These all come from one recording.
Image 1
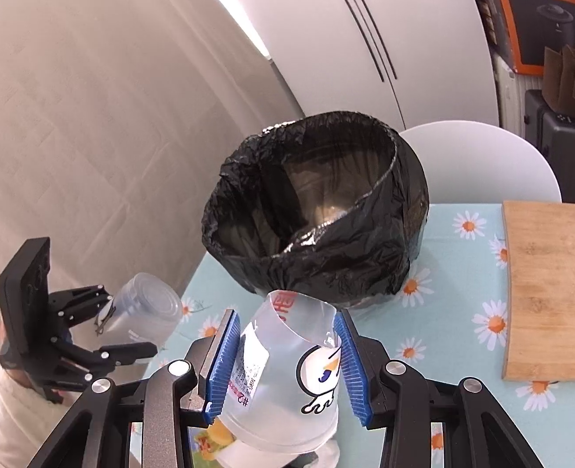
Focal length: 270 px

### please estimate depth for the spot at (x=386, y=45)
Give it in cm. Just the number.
89.5

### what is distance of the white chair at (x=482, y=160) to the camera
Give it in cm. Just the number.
36.5

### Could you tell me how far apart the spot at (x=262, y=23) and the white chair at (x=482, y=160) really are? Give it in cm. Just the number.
115.3

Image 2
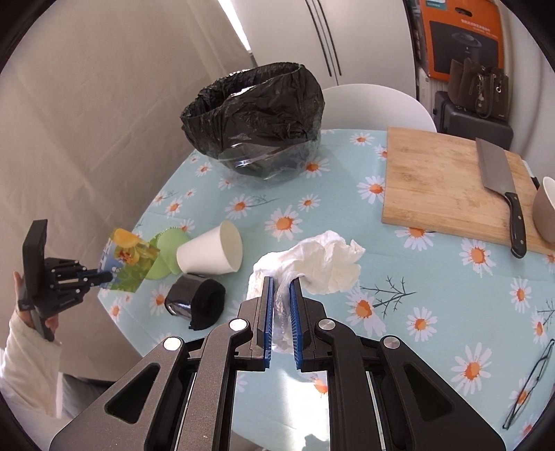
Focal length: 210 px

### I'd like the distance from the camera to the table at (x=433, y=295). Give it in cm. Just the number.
19.9

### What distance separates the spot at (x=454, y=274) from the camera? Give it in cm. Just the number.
19.9

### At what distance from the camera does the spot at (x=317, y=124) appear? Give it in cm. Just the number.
32.9

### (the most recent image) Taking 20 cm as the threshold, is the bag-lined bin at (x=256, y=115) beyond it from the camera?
Yes.

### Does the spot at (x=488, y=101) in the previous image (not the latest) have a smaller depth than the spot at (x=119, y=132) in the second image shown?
No.

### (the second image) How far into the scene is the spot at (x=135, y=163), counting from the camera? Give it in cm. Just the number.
65.5

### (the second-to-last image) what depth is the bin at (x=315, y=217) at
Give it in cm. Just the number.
45.4

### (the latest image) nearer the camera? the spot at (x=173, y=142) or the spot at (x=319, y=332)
spot at (x=319, y=332)

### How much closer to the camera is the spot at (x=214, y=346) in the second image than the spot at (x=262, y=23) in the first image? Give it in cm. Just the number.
92.3

